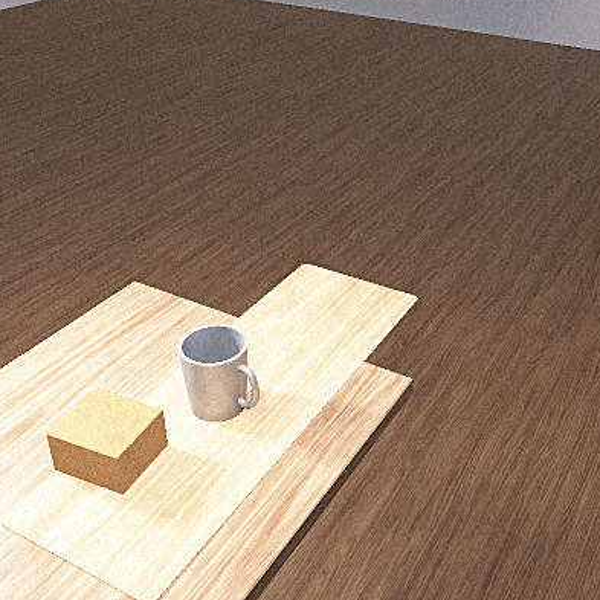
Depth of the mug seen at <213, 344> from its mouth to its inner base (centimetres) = 9.5 cm
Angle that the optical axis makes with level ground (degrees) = 33°
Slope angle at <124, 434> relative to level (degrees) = 1°
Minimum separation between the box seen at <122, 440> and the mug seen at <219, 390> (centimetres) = 5.1 cm
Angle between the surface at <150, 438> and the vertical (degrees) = 0°
